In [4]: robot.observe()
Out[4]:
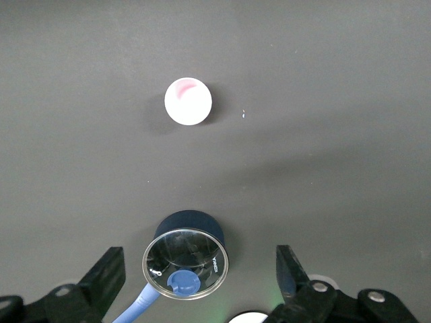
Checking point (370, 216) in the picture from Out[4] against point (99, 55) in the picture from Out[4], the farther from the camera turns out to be point (370, 216) in the picture from Out[4].
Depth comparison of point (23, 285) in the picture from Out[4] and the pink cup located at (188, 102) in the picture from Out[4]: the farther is point (23, 285) in the picture from Out[4].
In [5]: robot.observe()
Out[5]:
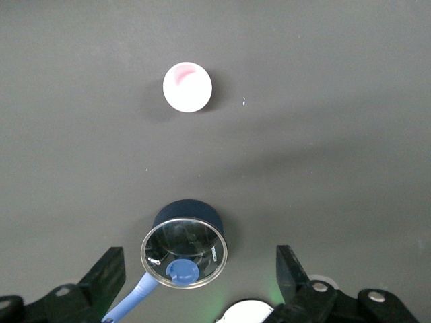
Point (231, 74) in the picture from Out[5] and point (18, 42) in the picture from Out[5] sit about 0.374 m from each other.
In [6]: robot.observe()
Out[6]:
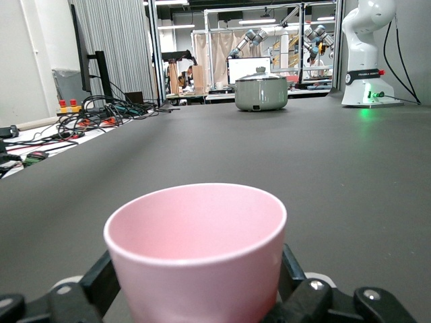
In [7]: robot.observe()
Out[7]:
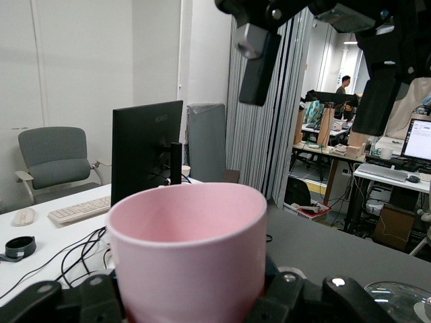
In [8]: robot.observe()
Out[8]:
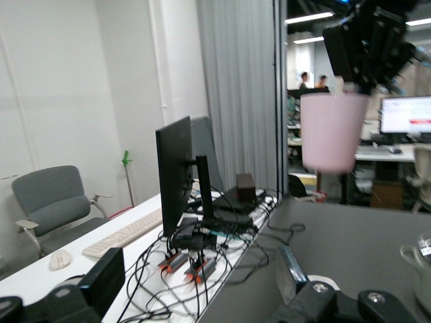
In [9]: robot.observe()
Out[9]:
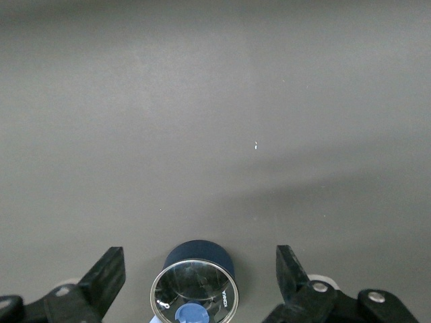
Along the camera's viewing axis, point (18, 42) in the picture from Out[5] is 0.446 m out.
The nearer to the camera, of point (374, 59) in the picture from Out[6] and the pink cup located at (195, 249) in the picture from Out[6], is the pink cup located at (195, 249) in the picture from Out[6].
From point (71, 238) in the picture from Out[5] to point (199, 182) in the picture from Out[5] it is 0.323 m.
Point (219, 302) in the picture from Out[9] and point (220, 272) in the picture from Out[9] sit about 0.055 m from each other.
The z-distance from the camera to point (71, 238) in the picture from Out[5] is 0.588 m.
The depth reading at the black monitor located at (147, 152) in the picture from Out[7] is 0.859 m.
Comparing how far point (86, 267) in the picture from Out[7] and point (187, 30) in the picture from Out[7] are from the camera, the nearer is point (86, 267) in the picture from Out[7].
